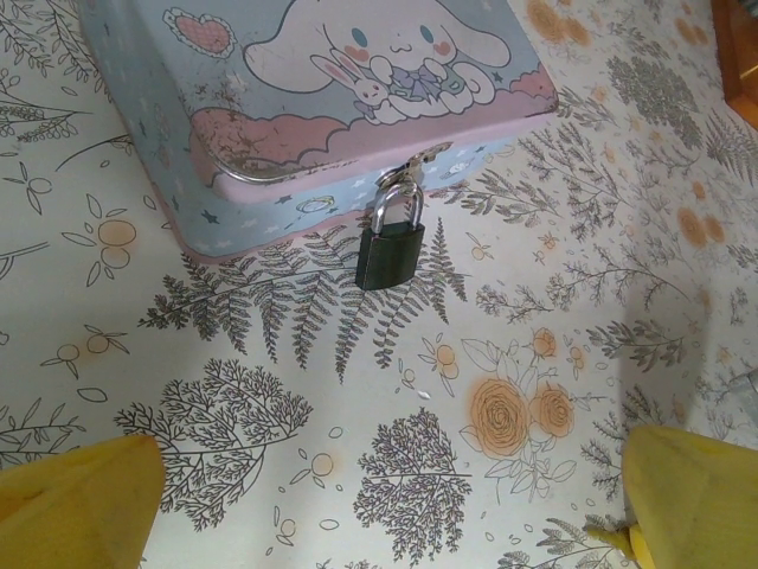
Distance from the fingertips to the padlock at (x=391, y=251): 123 millimeters.
The distance separating the tin at (x=296, y=107) from the fingertips is 106 millimeters.
